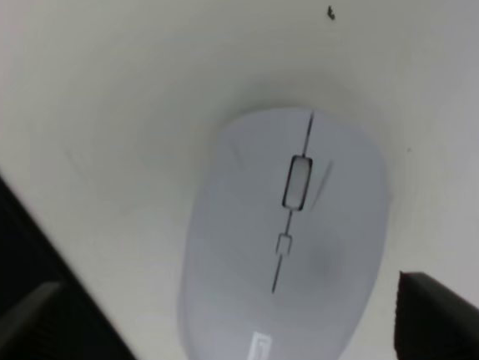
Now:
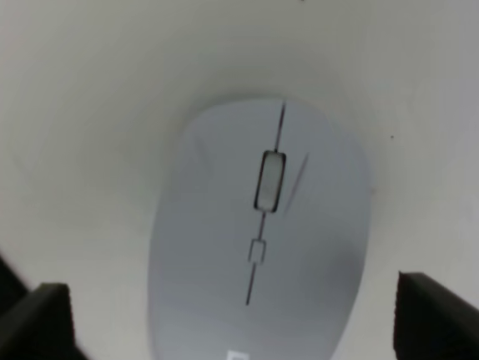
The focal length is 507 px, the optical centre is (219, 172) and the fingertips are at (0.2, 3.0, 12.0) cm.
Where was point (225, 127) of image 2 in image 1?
[258, 132]
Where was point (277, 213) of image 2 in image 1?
[303, 211]
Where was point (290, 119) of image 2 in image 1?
[318, 128]
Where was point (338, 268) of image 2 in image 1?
[355, 266]
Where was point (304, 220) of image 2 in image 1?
[326, 220]
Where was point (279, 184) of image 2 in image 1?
[306, 185]
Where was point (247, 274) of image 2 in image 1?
[273, 264]
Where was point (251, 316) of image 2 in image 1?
[276, 303]
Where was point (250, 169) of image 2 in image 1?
[279, 171]
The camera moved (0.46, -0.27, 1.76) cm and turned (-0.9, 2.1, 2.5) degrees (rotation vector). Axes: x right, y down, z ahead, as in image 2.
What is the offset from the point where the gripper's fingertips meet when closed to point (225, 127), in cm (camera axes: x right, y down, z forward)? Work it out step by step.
In image 1: (258, 132)
Lens distortion: small, but the parallax is too slight for a reliable depth
Depth ≈ 15.5 cm
Right of the camera = (x - centre x) × depth / focal length = (225 - 219) × 15.5 / 507 = 0.2 cm
Down from the camera = (y - centre y) × depth / focal length = (127 - 172) × 15.5 / 507 = -1.4 cm
From the fingertips = (right, down, depth) - fingertips = (0.2, -1.4, 15.5) - (0.2, 3.0, 12.0) = (0.0, -4.4, 3.5) cm
If I closed now, would that point be between the fingertips? no
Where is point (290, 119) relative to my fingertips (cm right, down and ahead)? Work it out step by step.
In image 1: (318, 128)
Lens distortion: small
Without the rotation = (318, 128) rotated by (0.9, -2.1, -2.5) degrees = (297, 116)
Shift in x = 297 - 290 = 7 px, too small to triangulate
Depth ≈ 15.4 cm
Right of the camera = (x - centre x) × depth / focal length = (290 - 219) × 15.4 / 507 = 2.2 cm
Down from the camera = (y - centre y) × depth / focal length = (119 - 172) × 15.4 / 507 = -1.6 cm
From the fingertips = (right, down, depth) - fingertips = (2.2, -1.6, 15.4) - (0.2, 3.0, 12.0) = (2.0, -4.6, 3.4) cm
If I closed now, would that point be between the fingertips? no
